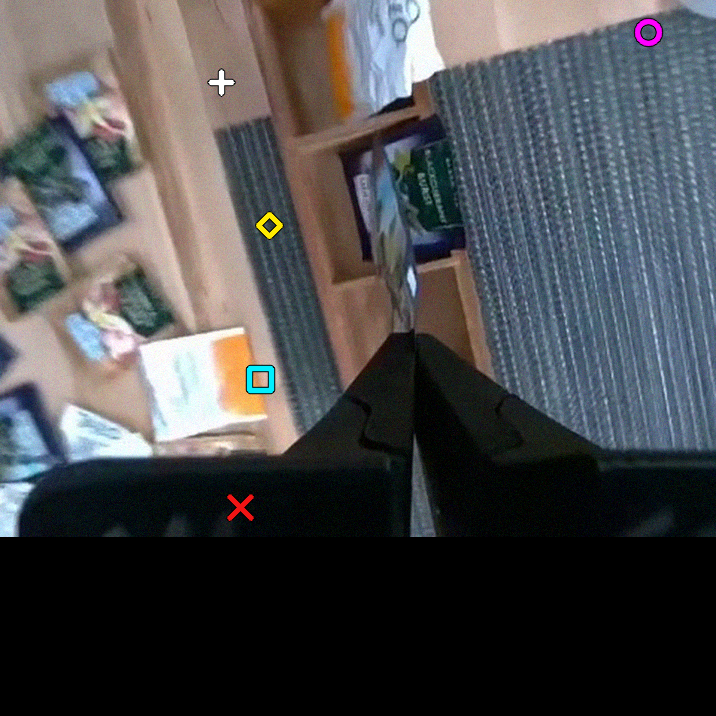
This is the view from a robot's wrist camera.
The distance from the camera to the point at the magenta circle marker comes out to 26.4 centimetres.
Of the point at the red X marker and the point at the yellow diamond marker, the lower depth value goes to the point at the red X marker.
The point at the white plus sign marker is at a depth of 29.0 centimetres.
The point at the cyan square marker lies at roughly 31.2 centimetres from the camera.
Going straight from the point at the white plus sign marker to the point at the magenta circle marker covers 24.6 centimetres.
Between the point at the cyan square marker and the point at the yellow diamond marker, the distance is 9.9 centimetres.
